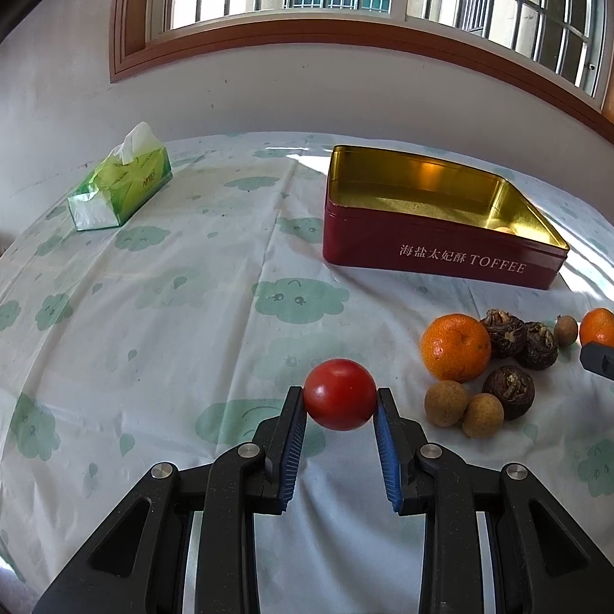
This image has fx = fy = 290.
Suppose the image is mirrored so that its top and bottom trade places. Is the green tissue pack then on the left or right side?
Left
First claim: the small red tomato located at (337,391) is not nearer the camera than the green tissue pack. Second claim: the green tissue pack is not nearer the camera than the small red tomato located at (337,391). Which is mistaken, the first claim or the second claim?
The first claim
To move the green tissue pack closer to the middle of the picture, which way would it have to go, left or right?
Right
Suppose a leash fixed at the camera lets a toy go as far as the small red tomato located at (337,391) at most. Could the toy get to the green tissue pack?
No
If you scatter-plot the objects' pixel coordinates on matplotlib's default y-up axes without inverting them, which of the green tissue pack or the small red tomato located at (337,391) is plotted lower?
The green tissue pack
If this photo were flipped upside down, would the small red tomato located at (337,391) appear below the green tissue pack?
No
